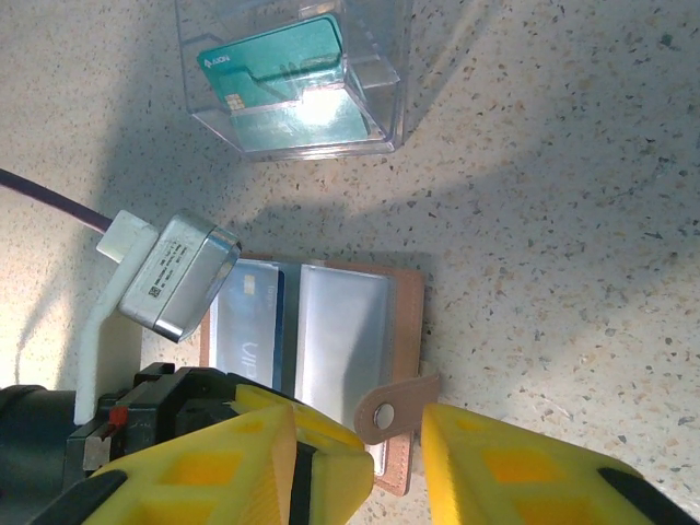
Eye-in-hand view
Input: hmm, the teal card at (280, 56)... left of my hand or right? Reply in plain English.
Output: It's left for the teal card at (280, 56).
Input: Identify whether the blue card at (254, 318) is left or right of the gripper in the image. Reply in plain English.
Output: Pretty sure it's left.
Input: How far to the left or right of where the gripper is pointing is the card holder at (343, 329)? Give it in centimeters. Reply in plain English.
Output: 0.6 centimetres to the left, approximately.
Input: How far does the TCP still need to travel forward to reach the level of the card holder at (343, 329)? Give it in centimeters. Reply in plain English.
Output: The card holder at (343, 329): 10.5 centimetres.
